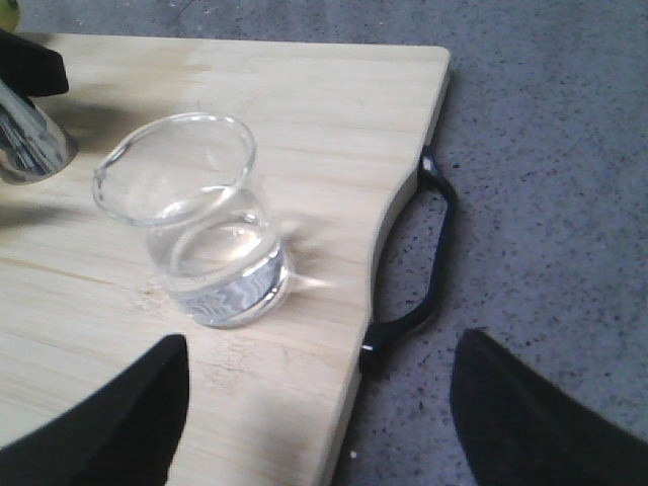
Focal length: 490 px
Operator: Suppose you drive the end effector forward by 10 centimeters. Would you still come up short of the lemon at (7, 20)?
Robot: yep
Operator: How far is the black strap handle at (381, 334) displaced sideways from the gripper fingers? Tell me briefly.
Robot: Approximately 1.8 centimeters right.
Operator: How much do the fingers need to go left or right to get in line with the lemon at (7, 20)? Tell me briefly.
Robot: Probably 21.1 centimeters left.
